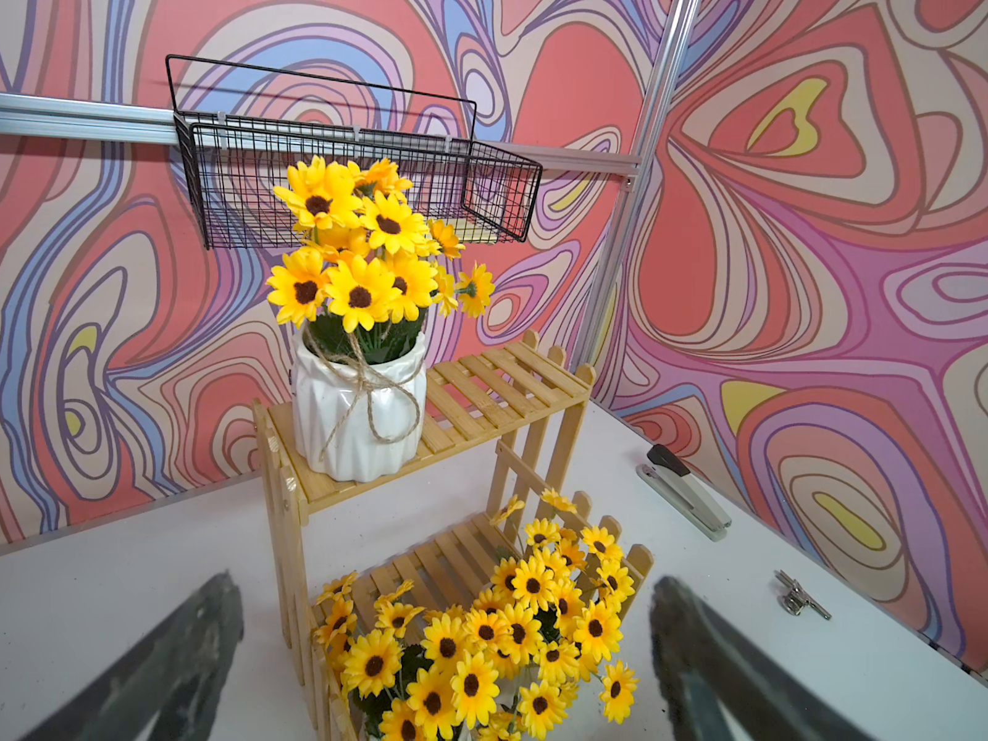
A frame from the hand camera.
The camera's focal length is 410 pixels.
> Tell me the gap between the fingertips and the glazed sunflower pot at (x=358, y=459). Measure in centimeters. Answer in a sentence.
Distance from the claw tips to the glazed sunflower pot at (x=358, y=459) is estimated at 17.2 centimeters.
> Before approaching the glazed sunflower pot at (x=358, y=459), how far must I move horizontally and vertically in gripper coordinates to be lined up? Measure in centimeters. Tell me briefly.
Shift 4.9 centimeters left and 7.9 centimeters down.
